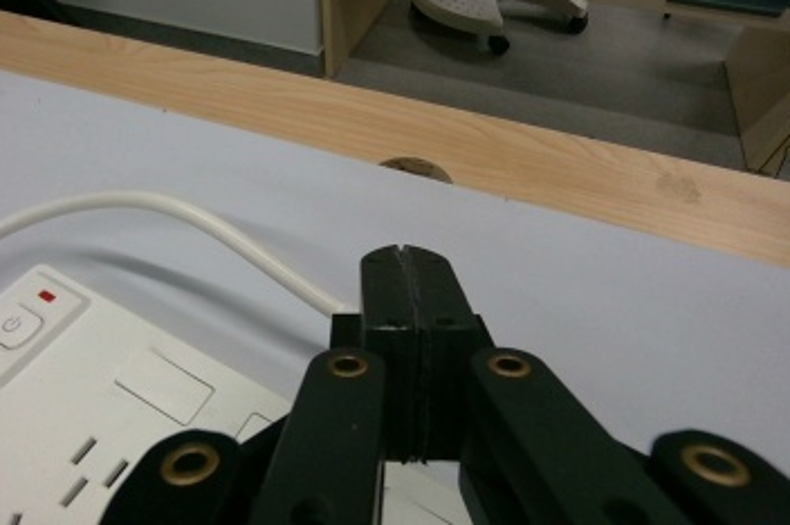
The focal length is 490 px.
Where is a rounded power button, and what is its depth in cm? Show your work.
Position in the image: (14, 324)
Edge pixels: (0, 343), (23, 308)
Size in the image = sqrt((23 - 0)**2 + (343 - 308)**2) = 42 px
Real size ~ 1.3 cm
Distance from the camera = focal length * real size / size in the image = 490 * 1.3 / 42 = 15.2 cm
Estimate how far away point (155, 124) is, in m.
0.277
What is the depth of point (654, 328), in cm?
19.7
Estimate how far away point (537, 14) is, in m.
1.818
